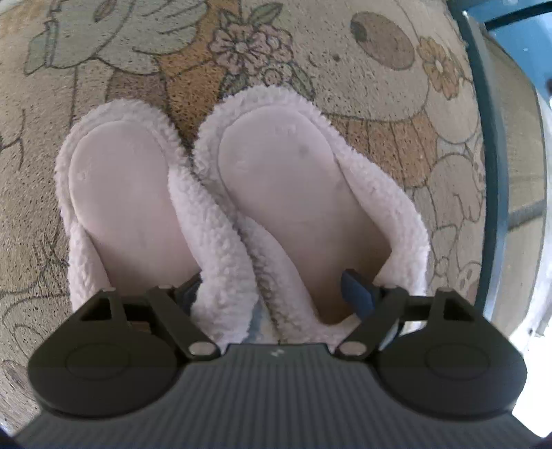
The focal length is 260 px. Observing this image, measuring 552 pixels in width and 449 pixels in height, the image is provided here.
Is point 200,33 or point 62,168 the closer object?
point 62,168

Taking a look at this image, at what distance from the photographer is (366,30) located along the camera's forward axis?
7.29 inches

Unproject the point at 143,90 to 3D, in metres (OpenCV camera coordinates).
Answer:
(-0.095, -0.091, 0.147)

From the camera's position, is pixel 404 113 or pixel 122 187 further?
pixel 404 113

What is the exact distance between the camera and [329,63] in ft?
0.59

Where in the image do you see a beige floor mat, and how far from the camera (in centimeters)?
(396, 86), 20.0 centimeters

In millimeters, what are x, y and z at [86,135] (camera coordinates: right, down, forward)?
(-116, -50, 117)

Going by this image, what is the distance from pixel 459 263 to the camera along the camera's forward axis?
25.6 cm

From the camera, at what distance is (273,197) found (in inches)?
5.51

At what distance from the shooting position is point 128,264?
12.7 cm

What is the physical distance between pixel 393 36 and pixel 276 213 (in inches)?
8.97

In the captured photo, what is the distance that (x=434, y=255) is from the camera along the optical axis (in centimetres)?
23.9

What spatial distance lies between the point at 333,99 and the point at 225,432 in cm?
21.0

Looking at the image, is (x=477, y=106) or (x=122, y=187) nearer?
(x=122, y=187)

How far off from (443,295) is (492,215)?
291 millimetres

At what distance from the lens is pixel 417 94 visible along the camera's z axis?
0.683ft

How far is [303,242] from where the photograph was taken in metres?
0.14

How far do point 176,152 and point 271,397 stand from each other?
13.2 centimetres
